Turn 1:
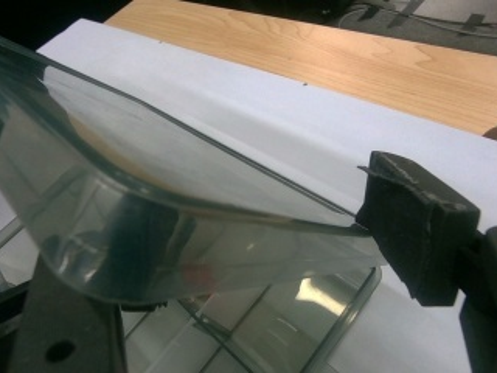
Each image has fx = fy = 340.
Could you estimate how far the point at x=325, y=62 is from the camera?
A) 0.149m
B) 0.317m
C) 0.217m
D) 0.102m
B)
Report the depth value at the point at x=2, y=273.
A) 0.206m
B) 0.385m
A)
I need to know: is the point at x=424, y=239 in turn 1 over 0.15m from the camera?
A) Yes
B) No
B)
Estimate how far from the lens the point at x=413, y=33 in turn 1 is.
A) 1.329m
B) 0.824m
A)
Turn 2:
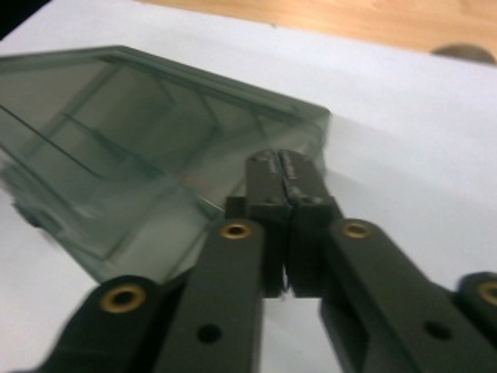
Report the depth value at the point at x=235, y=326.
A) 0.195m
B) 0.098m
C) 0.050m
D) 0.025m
C)
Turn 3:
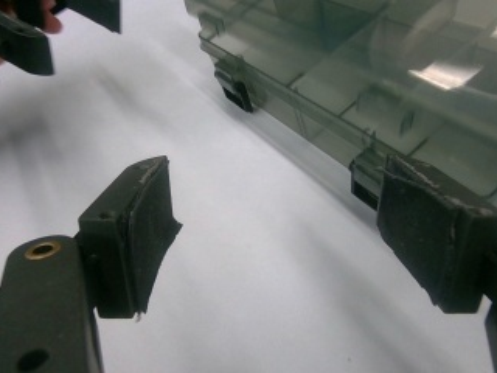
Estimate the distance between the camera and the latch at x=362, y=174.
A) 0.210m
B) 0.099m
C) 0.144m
C)
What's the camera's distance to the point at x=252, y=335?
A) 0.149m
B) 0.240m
A)
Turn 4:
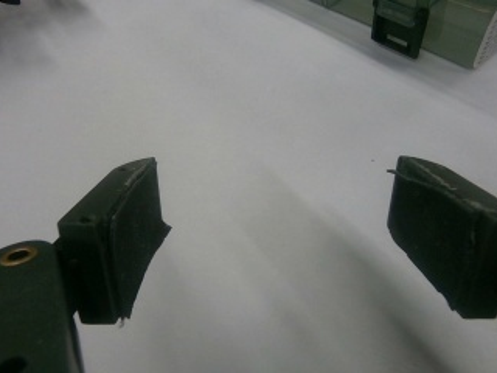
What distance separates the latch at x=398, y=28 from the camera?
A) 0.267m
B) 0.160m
B)
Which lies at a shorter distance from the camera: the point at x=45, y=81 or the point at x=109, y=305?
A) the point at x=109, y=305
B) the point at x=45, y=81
A)
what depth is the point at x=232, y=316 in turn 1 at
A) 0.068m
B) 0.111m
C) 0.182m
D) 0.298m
C)
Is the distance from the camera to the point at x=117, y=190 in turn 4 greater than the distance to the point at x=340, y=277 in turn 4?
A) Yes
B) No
B)
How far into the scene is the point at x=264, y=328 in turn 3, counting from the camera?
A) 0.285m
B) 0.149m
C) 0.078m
B)
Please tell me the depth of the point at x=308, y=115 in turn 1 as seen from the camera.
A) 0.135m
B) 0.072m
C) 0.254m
C)
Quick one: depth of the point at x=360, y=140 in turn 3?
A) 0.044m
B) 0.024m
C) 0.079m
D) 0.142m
D)
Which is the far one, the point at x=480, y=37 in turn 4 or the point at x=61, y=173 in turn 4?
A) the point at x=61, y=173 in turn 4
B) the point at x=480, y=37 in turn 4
A)
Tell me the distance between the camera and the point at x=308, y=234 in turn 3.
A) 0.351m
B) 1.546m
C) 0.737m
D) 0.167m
D)
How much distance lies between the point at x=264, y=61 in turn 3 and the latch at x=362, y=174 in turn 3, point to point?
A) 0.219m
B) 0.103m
B)
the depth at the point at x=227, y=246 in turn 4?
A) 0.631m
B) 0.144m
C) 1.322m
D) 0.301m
B)
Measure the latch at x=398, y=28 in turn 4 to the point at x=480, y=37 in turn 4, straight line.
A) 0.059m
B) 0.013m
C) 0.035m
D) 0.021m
C)
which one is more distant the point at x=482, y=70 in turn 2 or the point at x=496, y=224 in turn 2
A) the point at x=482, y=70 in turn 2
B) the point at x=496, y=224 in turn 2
A)
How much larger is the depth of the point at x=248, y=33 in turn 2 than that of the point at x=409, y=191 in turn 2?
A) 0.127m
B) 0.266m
A)
